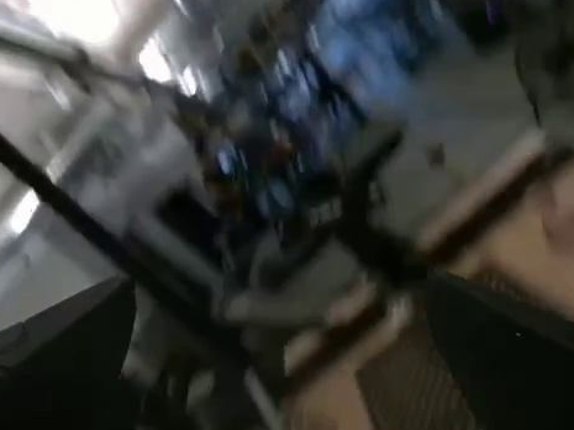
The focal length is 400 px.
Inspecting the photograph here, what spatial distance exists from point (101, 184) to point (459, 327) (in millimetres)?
4494

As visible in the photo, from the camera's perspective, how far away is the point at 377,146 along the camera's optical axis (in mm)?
1294

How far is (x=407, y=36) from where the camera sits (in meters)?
4.407

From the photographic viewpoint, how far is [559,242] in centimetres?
63.5

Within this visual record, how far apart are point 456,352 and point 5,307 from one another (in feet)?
14.989

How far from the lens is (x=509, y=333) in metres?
0.080

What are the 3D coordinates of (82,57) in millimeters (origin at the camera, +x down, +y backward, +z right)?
(-903, -2166, -1169)

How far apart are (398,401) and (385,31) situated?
180.97 inches

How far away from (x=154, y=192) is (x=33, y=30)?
2144 mm

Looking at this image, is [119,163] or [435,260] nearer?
[435,260]

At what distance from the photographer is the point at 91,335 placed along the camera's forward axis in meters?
0.078

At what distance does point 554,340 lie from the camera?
0.231 ft

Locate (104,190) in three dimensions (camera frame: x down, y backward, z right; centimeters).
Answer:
(-26.6, -410.1, -196.0)

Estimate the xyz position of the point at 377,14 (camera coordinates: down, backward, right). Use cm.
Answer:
(-214.2, -436.6, 94.6)

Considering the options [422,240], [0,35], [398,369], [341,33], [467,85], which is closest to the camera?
[398,369]

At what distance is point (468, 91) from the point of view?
3962 mm

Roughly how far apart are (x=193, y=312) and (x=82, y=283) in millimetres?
3682

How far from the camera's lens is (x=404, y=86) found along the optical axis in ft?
14.675

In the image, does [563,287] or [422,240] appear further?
[422,240]

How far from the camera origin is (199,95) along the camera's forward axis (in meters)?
4.020

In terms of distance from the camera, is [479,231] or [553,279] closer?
[553,279]

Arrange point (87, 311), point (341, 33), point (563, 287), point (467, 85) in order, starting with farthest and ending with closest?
point (341, 33) → point (467, 85) → point (563, 287) → point (87, 311)

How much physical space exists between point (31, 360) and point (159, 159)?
4432 mm
